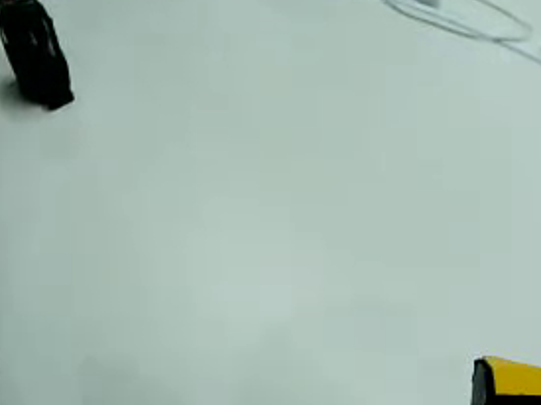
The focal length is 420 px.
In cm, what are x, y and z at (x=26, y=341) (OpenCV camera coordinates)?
(-11.9, 7.3, 17.6)

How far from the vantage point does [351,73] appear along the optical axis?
34.4 centimetres

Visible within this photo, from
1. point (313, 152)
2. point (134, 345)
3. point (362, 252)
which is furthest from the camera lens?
point (313, 152)

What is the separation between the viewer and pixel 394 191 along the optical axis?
9.92 inches

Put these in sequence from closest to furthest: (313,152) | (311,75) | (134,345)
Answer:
(134,345) < (313,152) < (311,75)

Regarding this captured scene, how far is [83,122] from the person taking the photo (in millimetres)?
293

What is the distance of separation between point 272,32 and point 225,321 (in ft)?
0.992

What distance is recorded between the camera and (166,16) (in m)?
0.422

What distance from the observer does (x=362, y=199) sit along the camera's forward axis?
0.248 m

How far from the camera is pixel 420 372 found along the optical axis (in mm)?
176

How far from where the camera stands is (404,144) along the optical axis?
0.282 meters

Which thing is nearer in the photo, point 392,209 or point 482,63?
point 392,209

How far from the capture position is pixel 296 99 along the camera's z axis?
1.036ft

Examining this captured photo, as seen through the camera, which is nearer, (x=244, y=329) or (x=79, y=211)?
(x=244, y=329)

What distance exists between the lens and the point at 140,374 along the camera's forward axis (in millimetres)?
172

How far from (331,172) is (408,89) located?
12.8 centimetres

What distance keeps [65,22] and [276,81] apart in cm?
29.1

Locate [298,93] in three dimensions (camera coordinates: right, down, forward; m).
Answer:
(0.022, -0.085, 0.321)

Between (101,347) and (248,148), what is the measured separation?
6.19 inches

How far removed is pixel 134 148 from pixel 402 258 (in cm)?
18.6

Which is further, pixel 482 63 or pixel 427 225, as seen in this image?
pixel 482 63

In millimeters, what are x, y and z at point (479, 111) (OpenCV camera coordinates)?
(176, -72, 313)

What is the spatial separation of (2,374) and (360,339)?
174 millimetres
